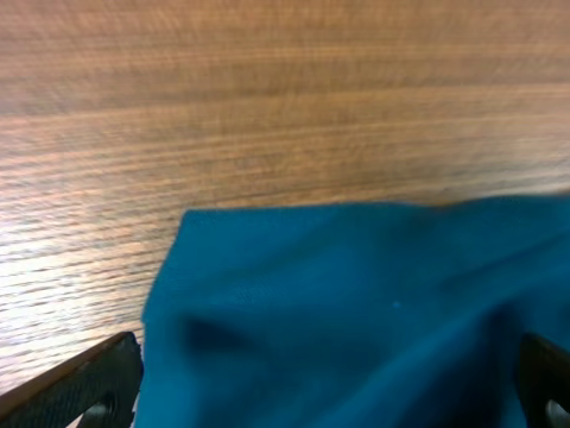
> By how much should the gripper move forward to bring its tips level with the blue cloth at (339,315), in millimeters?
39 mm
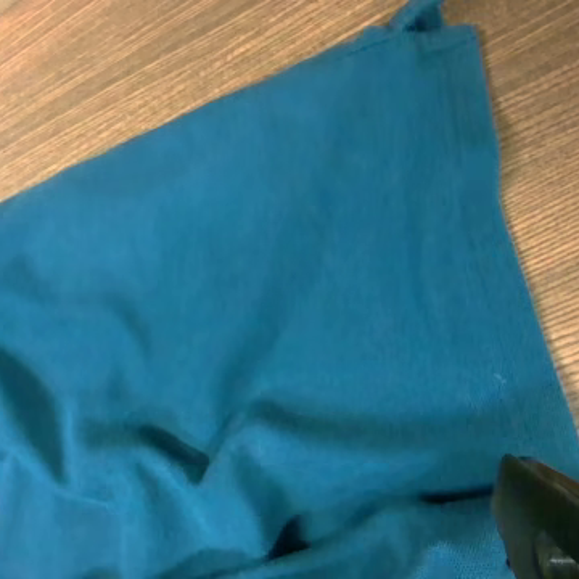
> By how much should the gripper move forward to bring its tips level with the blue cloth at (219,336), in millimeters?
168 mm
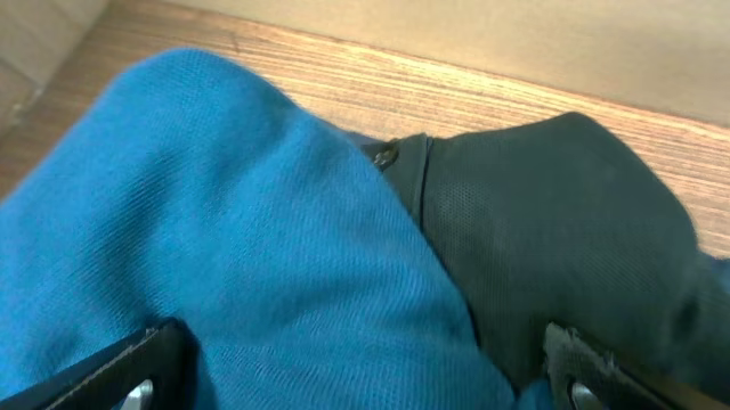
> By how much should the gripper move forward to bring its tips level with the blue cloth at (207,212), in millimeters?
13 mm
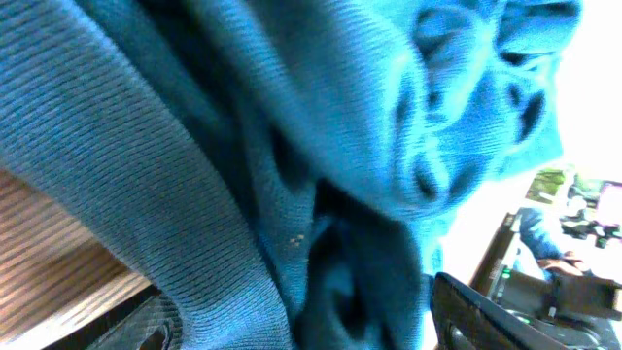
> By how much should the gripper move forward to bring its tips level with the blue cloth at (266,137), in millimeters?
7 mm
